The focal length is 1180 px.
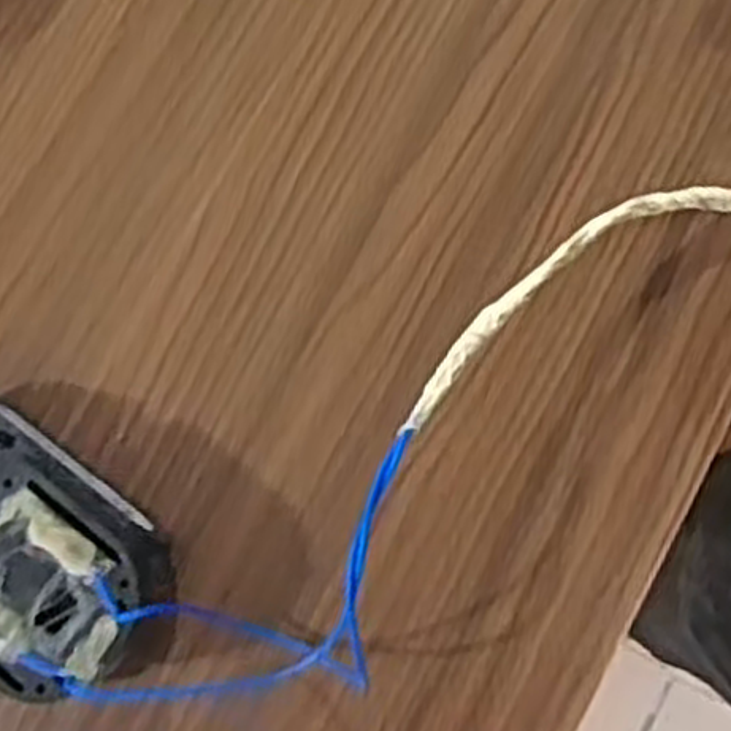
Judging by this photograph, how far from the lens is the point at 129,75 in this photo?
0.53 m

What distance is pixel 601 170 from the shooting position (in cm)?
50.7

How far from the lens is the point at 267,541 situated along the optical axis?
512 millimetres

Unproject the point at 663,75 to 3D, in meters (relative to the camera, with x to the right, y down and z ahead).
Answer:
(0.134, -0.130, 0.509)

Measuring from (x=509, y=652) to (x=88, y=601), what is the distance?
170 millimetres

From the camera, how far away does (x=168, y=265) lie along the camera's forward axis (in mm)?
523

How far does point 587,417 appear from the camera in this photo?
0.50 metres

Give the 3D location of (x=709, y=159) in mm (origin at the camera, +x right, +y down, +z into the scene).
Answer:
(151, -90, 502)

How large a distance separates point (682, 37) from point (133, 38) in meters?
0.25

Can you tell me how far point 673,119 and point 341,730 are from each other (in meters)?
0.29

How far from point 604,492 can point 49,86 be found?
30.7cm

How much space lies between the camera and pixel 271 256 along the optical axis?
51.6 centimetres

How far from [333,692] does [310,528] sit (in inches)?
2.59

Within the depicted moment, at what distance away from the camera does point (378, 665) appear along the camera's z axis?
0.51 m

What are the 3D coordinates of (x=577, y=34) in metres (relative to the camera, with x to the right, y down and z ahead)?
(0.096, -0.149, 0.513)

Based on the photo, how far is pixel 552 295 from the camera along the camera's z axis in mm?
505

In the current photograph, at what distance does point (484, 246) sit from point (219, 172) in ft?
0.40

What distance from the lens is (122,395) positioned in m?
0.52
